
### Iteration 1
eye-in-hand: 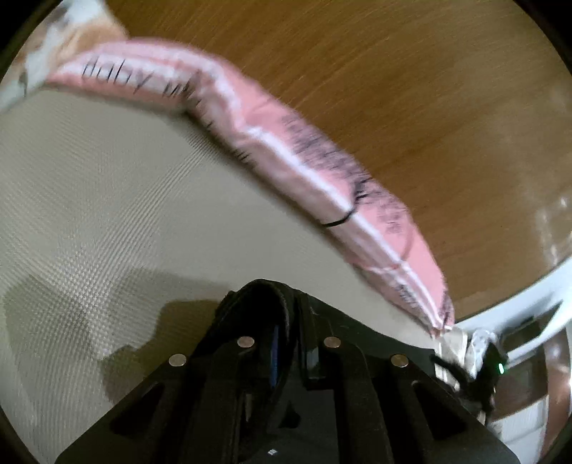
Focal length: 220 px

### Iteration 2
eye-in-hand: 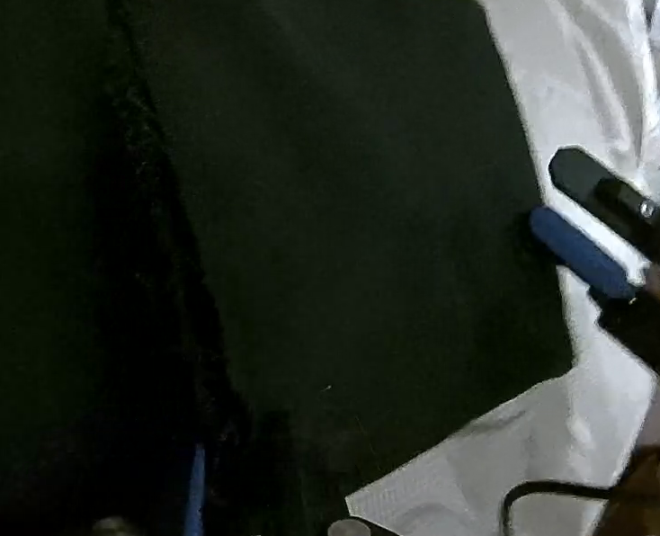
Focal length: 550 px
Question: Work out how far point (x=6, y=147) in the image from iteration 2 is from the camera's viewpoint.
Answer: 10.5 cm

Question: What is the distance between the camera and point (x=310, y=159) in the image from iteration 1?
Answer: 24.1 cm

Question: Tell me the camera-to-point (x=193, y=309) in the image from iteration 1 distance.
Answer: 13.8 cm

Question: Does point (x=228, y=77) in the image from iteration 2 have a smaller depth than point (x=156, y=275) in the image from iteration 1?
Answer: no

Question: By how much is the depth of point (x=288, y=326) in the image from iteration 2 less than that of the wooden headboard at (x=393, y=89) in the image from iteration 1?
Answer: 15.0 cm

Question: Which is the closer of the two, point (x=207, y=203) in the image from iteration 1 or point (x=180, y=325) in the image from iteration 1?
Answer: point (x=180, y=325) in the image from iteration 1

